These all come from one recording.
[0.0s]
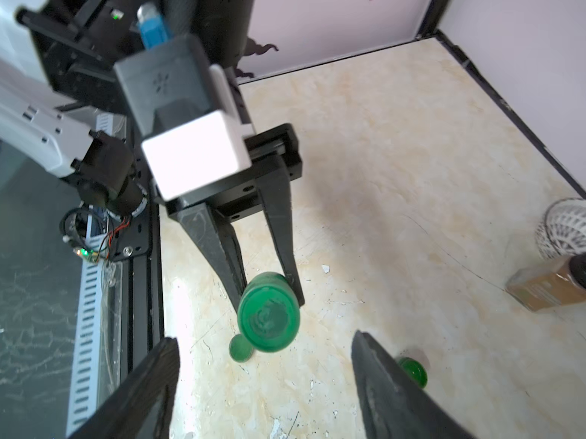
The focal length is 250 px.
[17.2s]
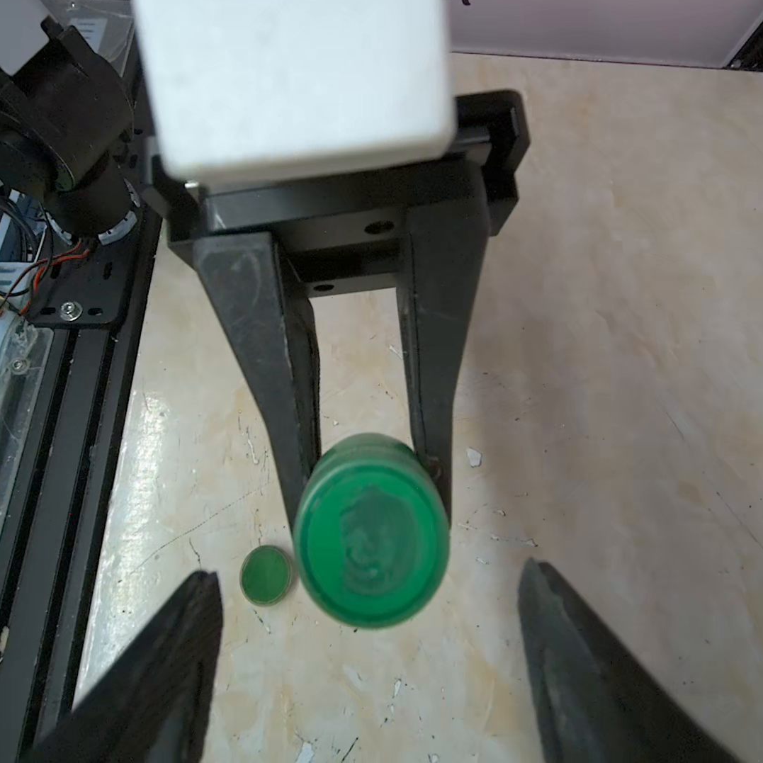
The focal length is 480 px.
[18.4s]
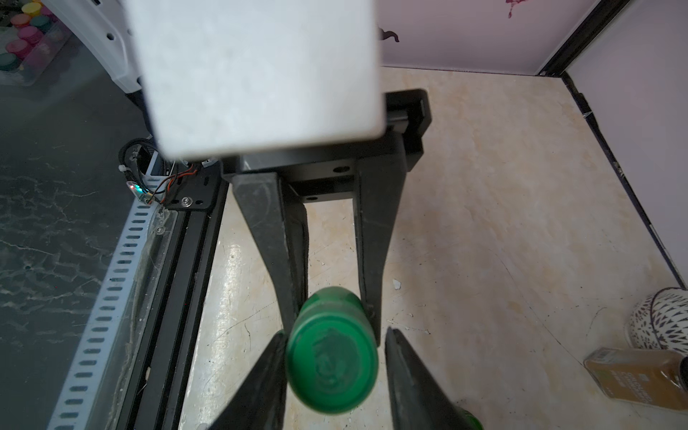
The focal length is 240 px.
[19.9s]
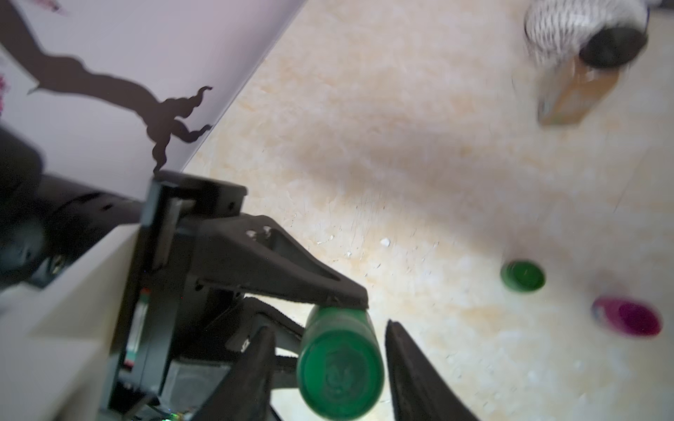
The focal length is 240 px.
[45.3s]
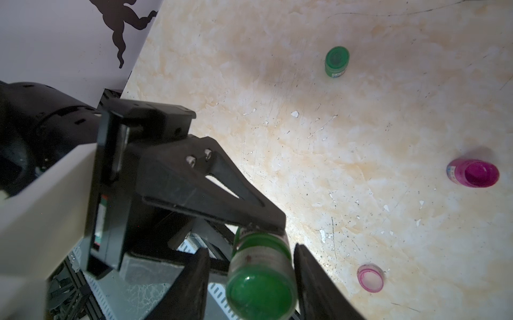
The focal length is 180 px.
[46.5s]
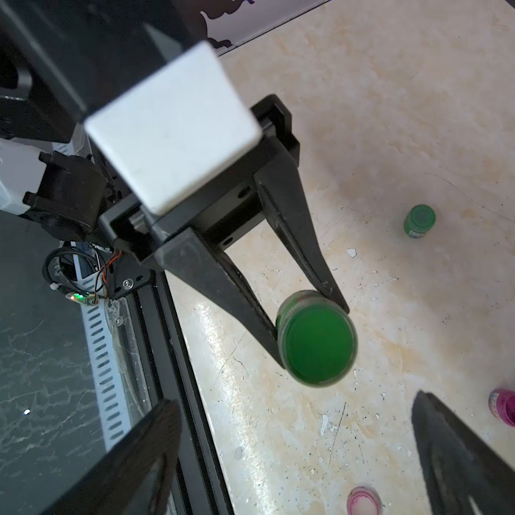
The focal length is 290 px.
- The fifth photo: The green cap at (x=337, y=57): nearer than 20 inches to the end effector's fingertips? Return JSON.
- {"estimate": true}
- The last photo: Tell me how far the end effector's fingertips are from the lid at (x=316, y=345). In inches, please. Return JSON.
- {"estimate_in": 1.2}
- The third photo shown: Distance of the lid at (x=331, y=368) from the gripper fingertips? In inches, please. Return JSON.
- {"estimate_in": 0.5}
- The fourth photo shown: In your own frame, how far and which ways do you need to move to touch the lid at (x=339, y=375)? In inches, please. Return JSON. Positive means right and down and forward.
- {"right_in": 0.1, "down_in": 0.1, "forward_in": -0.5}
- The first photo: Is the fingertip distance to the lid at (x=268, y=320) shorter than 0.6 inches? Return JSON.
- {"estimate": false}
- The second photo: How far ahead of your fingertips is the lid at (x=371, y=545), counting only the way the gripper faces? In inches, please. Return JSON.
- {"estimate_in": 0.2}
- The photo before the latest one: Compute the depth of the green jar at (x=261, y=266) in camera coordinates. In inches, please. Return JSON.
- {"estimate_in": 3.0}
